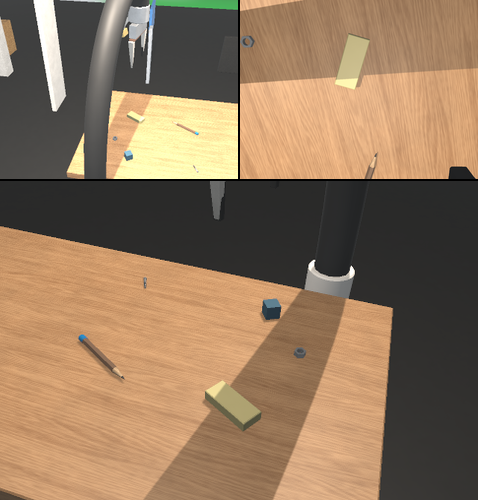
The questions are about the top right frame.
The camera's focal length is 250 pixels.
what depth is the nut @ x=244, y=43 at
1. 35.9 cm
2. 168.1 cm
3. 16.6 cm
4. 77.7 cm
1
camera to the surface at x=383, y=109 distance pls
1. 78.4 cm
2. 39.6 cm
2
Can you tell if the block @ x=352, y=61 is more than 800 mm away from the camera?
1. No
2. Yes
1
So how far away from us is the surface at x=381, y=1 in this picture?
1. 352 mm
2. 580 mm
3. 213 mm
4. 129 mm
1
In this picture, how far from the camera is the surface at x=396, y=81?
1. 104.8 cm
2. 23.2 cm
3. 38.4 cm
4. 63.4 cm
3
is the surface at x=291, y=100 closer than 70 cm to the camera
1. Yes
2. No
1
